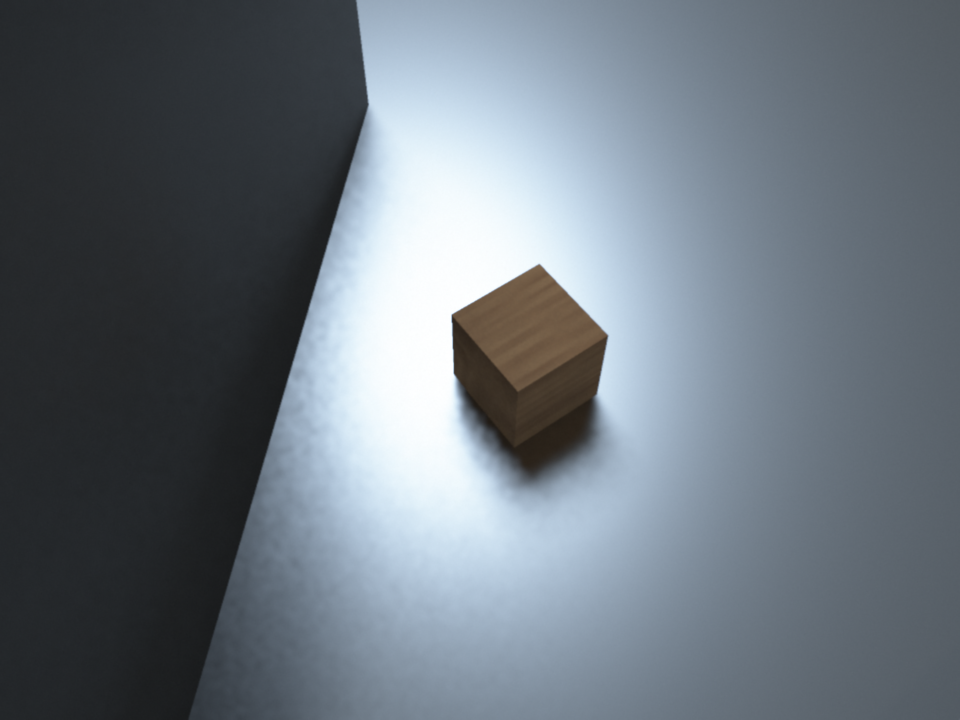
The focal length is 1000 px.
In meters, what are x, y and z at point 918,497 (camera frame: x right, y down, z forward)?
(0.110, 0.035, 0.251)

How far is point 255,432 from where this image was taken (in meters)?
0.246

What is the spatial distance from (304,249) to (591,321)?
3.20 inches

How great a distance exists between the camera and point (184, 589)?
0.209 metres

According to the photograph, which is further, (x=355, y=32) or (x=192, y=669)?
(x=355, y=32)

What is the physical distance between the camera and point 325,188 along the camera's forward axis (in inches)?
11.24

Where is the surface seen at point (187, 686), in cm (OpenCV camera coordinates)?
(-6.4, 7.1, 21.8)

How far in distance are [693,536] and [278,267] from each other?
122 millimetres

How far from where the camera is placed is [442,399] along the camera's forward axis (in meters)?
0.267

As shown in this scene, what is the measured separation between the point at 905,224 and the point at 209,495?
0.709 feet

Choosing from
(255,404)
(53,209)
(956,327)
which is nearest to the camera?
(53,209)

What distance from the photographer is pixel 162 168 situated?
0.172m

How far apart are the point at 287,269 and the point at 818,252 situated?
6.07 inches

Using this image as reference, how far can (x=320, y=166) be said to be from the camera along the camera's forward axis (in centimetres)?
27.7

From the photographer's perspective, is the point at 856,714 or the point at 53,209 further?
the point at 856,714

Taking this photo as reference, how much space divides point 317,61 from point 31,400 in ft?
0.492

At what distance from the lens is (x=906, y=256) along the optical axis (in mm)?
294

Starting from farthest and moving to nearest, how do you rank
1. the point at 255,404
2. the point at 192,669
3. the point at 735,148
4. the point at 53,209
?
the point at 735,148
the point at 255,404
the point at 192,669
the point at 53,209

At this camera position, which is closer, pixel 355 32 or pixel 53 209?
pixel 53 209

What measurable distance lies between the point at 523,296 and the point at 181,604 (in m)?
0.108

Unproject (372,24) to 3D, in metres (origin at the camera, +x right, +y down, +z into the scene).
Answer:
(-0.038, -0.118, 0.351)

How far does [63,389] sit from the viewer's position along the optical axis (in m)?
0.147

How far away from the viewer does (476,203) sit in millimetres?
305
